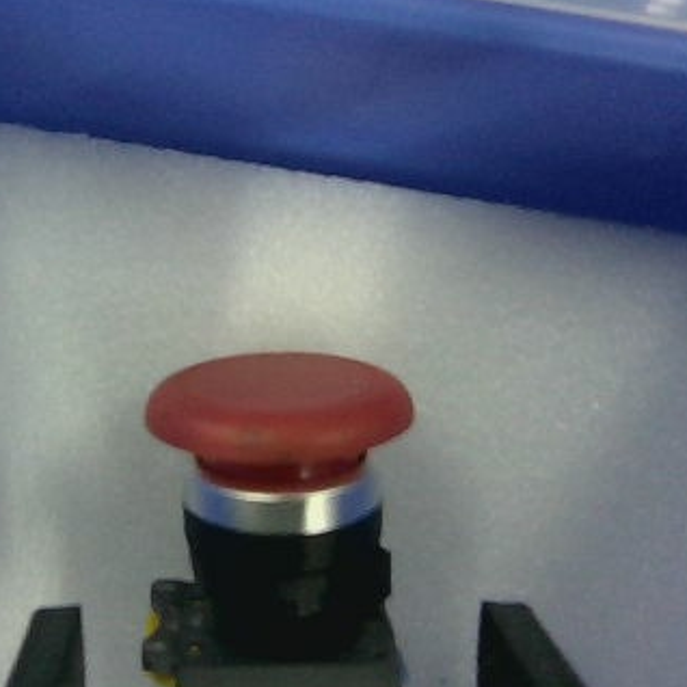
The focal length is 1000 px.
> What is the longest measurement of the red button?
3.8 cm
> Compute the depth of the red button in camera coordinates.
13.7 cm
